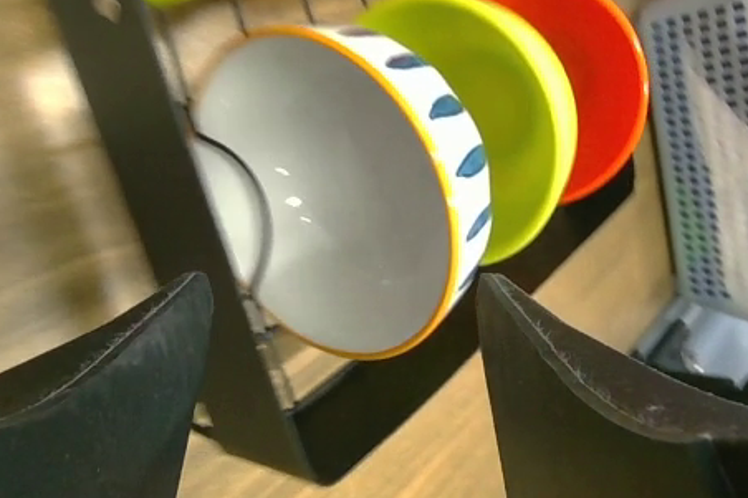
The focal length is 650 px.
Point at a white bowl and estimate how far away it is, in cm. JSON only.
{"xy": [335, 209], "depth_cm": 22.0}
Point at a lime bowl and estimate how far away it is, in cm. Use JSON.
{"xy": [507, 119], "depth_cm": 24.3}
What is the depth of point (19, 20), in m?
0.21
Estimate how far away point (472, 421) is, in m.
0.38
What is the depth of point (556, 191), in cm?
23.3
